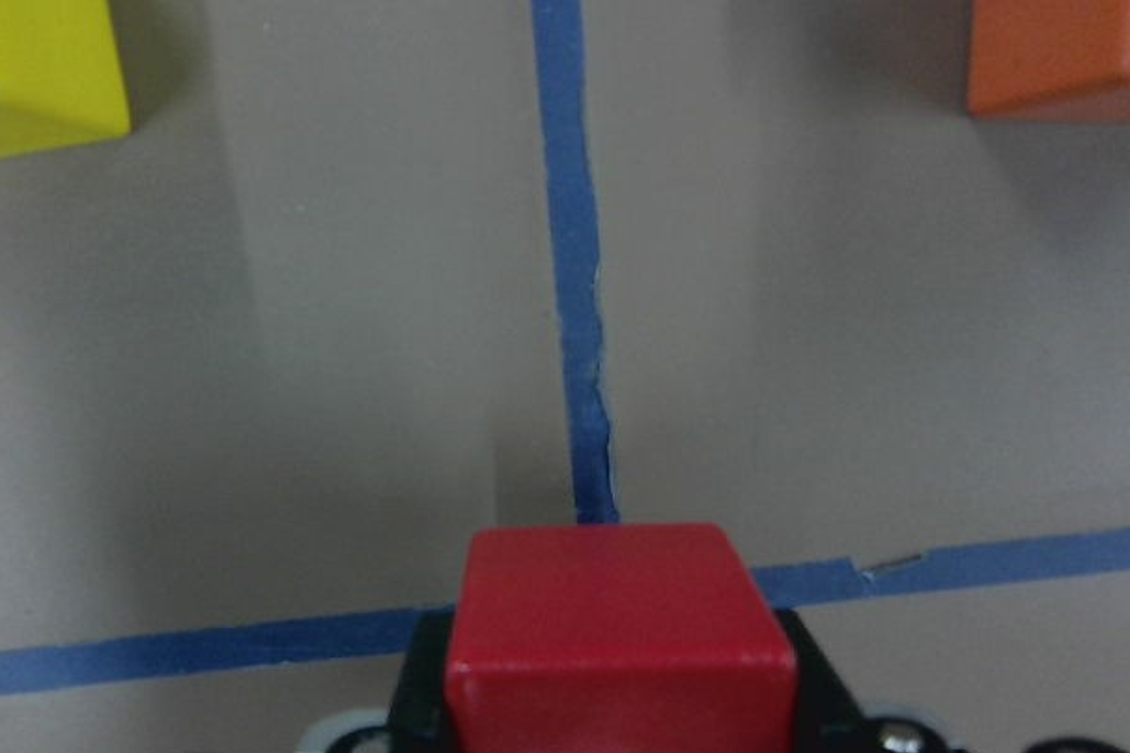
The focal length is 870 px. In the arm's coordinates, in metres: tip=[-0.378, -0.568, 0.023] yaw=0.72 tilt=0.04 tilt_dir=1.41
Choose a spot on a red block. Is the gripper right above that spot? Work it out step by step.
Red block: pixel (621, 656)
Where the gripper would land: (604, 657)
Offset right in the image ≈ 0.000 m
Offset up in the image ≈ 0.012 m
Image right, in the arm's axes = (cos(yaw), sin(yaw)) = (cos(0.72), sin(0.72)) = (0.752, 0.659)
Image up, in the arm's axes = (-sin(yaw), cos(yaw)) = (-0.659, 0.752)
Move = offset right × image right + offset up × image up = 0.000 × (0.752, 0.659) + 0.012 × (-0.659, 0.752) = (-0.008, 0.009) m
Target = tip + move = (-0.378, -0.568) + (-0.008, 0.009) = (-0.386, -0.559) m
Distance to move = √((-0.008)² + 0.009²) = 0.012 m
Lined up (within 0.02 m)? 0.012 < 0.02, so yes
